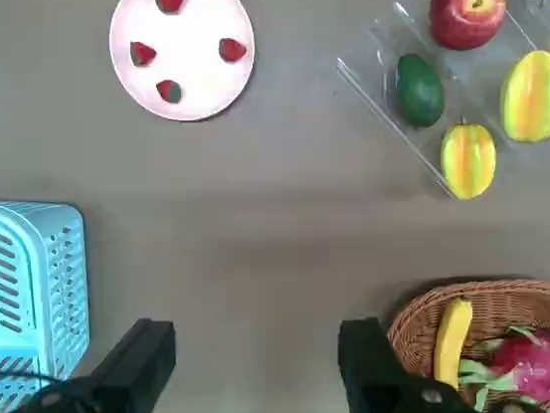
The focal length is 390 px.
Prompt: From the camera's point of view, is the apple at 468,8 more than 9 inches away? Answer in JSON.
Response: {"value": true}

Prompt: Work out how far the point at 438,276 is from the camera's viewpoint. Give it in inches. Answer in JSON.
Response: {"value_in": 24.8}

Prompt: I'd like to know the distance between the apple at 468,8 and the point at 187,14. Give it in inches. Answer in JSON.
Response: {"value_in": 14.0}

Prompt: Using depth, how far is the point at 269,209 from the point at 438,276 in inches? Answer in JSON.
Response: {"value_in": 11.9}

Prompt: Of the point at 329,237 and the point at 429,399, which sits deeper in the scene? Answer in JSON.
Response: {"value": "point at 329,237"}

